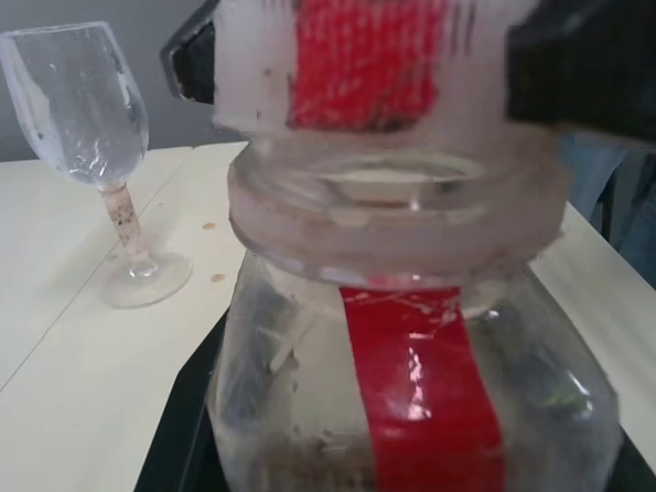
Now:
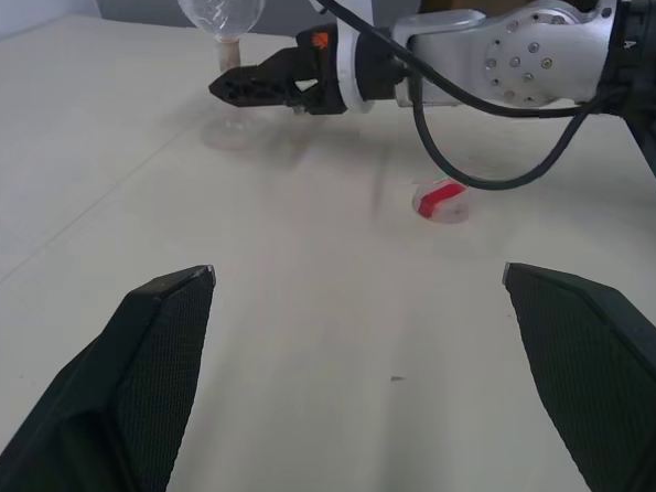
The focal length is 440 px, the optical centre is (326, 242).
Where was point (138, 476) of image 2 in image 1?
on the gripper
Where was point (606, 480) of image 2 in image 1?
on the gripper
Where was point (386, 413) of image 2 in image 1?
out of view
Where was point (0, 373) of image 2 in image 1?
out of view
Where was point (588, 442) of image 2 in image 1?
on the gripper
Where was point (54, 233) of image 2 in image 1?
out of view
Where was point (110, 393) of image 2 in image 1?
on the gripper
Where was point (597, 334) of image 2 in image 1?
on the gripper
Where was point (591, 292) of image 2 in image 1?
on the gripper
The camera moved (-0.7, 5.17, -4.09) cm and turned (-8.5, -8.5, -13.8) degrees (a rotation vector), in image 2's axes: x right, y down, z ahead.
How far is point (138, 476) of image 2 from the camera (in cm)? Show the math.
In image 1: it moves with the camera, so can't triangulate
Depth by eye ~ 6.4 cm
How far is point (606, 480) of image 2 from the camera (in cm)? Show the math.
In image 1: it moves with the camera, so can't triangulate
Depth by eye ~ 6.8 cm
